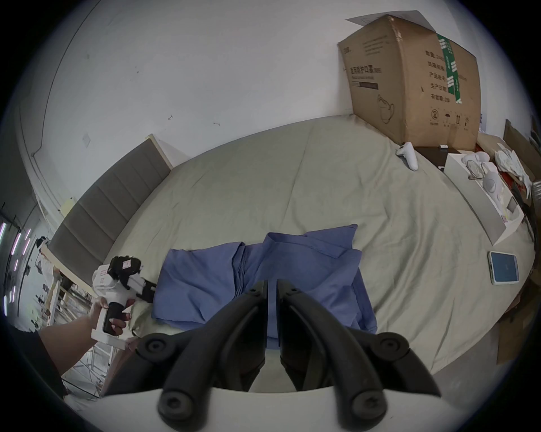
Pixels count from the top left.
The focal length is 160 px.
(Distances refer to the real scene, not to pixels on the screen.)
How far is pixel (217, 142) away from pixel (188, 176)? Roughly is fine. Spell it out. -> forty-two centimetres
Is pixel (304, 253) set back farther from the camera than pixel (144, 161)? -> nope
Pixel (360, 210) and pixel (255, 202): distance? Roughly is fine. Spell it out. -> twenty-six centimetres
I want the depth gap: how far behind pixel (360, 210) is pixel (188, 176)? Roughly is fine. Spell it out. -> fifty-two centimetres
